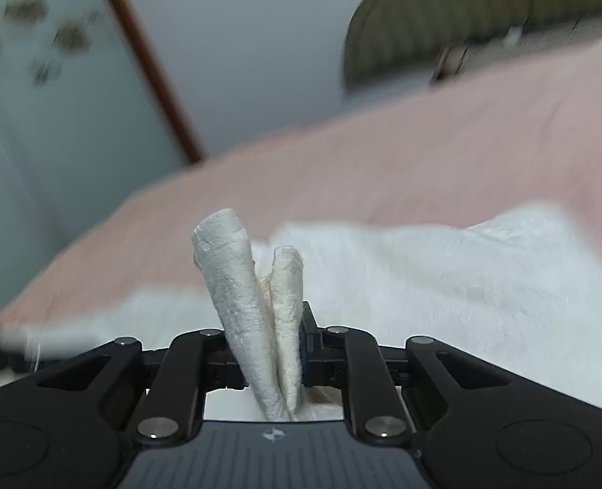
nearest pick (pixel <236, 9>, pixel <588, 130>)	Pixel <588, 130>
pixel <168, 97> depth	1.6 metres
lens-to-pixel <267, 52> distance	1.4 metres
